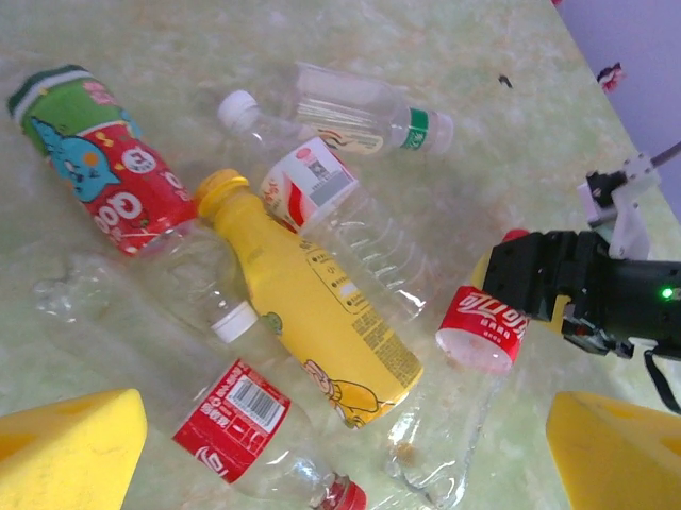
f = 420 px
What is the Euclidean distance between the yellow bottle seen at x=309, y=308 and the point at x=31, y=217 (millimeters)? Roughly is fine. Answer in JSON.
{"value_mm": 208}

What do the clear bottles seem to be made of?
They seem to be made of thin transparent plastic.

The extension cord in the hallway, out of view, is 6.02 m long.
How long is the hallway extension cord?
The hallway extension cord is 6.02 m long.

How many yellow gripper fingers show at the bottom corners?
Two

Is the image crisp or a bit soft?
The image looks a bit soft and slightly hazy.

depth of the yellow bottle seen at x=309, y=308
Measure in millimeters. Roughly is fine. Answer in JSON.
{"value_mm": 275}

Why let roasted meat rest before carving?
Resting helps the meat keep more of its juices when it is cut.

